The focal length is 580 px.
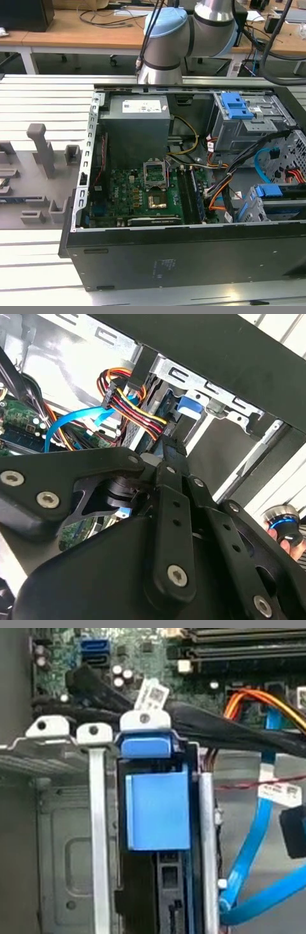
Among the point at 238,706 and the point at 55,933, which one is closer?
the point at 238,706

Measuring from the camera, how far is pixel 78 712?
28.9 cm

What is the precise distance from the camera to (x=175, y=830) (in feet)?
0.641

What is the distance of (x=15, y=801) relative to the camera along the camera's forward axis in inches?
12.20

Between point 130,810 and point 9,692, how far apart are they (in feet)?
0.407

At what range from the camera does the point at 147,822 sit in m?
0.196

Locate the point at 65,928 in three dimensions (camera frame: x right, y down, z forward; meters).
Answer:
(-0.054, 0.091, 0.350)

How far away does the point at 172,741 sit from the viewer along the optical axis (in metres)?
0.198

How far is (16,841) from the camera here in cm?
30.8

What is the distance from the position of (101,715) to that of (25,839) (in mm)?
91

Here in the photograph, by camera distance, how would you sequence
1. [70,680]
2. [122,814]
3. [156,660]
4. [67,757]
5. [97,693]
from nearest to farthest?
[122,814]
[67,757]
[97,693]
[70,680]
[156,660]

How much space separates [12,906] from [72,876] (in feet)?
0.229

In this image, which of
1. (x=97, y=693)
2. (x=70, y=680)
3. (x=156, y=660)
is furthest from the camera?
(x=156, y=660)

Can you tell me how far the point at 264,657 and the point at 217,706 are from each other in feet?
0.140

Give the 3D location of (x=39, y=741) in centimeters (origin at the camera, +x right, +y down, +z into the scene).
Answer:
(-4.1, -1.4, 20.9)

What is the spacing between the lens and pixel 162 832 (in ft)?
0.641

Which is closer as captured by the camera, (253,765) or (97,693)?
(97,693)

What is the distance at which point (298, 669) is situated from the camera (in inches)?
12.76

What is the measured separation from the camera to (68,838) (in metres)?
0.354

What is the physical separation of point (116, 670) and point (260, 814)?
12.0cm

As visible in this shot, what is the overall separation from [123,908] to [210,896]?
0.102 ft

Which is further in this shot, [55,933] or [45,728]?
[55,933]

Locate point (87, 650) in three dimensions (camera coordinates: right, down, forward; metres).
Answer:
(-0.038, -0.076, 0.336)
